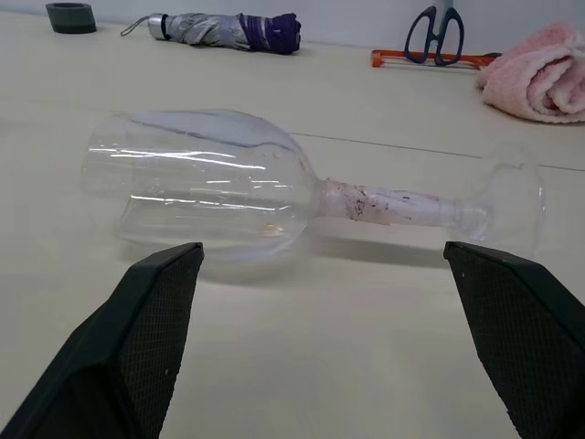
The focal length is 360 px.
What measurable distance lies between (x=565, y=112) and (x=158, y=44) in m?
0.54

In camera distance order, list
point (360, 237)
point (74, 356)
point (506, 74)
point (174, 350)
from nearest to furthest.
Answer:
point (74, 356)
point (174, 350)
point (360, 237)
point (506, 74)

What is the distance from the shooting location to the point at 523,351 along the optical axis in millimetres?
69

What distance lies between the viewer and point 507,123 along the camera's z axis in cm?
37.6

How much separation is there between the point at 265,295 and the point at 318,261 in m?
0.03

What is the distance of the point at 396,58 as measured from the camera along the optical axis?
1.884 feet

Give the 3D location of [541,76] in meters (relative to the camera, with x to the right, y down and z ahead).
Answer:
(0.256, -0.144, 0.359)

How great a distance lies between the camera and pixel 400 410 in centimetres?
10.8

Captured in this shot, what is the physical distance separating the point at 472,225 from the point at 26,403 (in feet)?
0.62

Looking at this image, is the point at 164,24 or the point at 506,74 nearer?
the point at 506,74

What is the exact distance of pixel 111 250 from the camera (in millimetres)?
176

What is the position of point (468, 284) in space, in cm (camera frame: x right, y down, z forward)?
(4.6, 1.7, 9.1)

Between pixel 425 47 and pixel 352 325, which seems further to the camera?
pixel 425 47

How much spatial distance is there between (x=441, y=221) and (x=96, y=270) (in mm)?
159

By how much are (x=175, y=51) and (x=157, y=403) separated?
548 millimetres

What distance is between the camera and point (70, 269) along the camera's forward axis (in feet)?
0.55

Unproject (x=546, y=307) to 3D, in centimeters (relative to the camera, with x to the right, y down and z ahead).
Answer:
(4.6, 1.6, 6.4)

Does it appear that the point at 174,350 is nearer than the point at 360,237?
Yes

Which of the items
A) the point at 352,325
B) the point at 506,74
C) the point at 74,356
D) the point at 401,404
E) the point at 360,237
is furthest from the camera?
the point at 506,74

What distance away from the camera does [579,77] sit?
35.7 centimetres

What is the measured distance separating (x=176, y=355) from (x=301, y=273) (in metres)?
0.10

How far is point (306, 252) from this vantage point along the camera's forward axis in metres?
0.18

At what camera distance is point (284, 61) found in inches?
20.42
